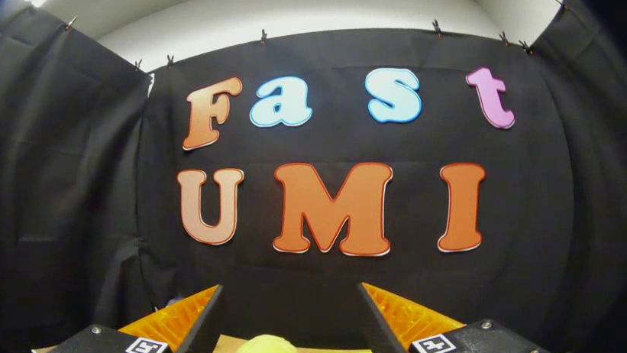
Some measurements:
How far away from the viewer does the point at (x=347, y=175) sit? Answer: 80.5 centimeters
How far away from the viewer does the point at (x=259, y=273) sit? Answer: 80.5 centimeters
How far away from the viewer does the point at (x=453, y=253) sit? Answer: 68.4 centimeters
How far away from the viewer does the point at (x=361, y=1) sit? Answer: 101.6 centimeters
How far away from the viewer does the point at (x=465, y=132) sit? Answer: 75.1 centimeters
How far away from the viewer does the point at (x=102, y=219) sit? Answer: 79.8 centimeters
